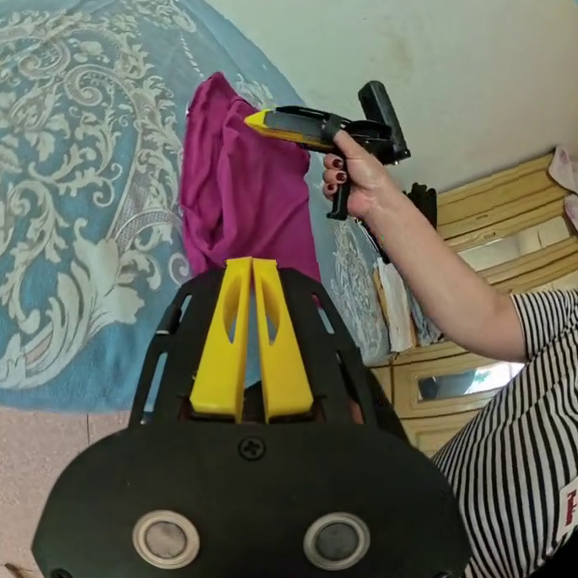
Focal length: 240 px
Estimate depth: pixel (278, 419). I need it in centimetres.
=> 6.5
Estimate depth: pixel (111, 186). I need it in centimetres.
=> 14.6
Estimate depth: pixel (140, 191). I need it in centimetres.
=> 17.0
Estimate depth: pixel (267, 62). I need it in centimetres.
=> 57.0
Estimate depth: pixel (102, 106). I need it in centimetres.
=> 13.6
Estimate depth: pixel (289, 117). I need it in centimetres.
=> 22.0
